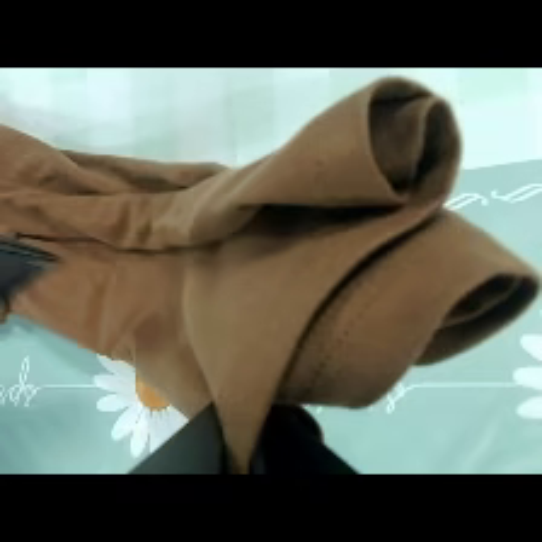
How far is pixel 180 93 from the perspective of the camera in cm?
42.3

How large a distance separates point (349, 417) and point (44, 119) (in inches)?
13.67

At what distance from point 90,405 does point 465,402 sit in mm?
277

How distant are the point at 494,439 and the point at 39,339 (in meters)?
0.341

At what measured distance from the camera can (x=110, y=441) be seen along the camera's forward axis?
0.437 m

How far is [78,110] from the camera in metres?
0.460

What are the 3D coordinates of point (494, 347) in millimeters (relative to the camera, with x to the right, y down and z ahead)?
(161, 29, 345)

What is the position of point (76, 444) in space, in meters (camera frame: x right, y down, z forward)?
(-0.129, 0.116, 0.449)

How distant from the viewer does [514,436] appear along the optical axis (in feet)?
1.127

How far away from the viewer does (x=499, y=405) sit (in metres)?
0.346

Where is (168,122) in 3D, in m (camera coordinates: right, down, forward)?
(-0.052, -0.139, 0.429)

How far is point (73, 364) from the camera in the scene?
1.455 ft

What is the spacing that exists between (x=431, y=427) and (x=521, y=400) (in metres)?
0.056

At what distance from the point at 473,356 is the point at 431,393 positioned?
3.5 centimetres

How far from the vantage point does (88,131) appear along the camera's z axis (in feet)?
1.499

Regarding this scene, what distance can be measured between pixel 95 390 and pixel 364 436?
0.209 meters

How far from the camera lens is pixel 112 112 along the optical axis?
448 millimetres

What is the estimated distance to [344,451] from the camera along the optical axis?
15.20 inches
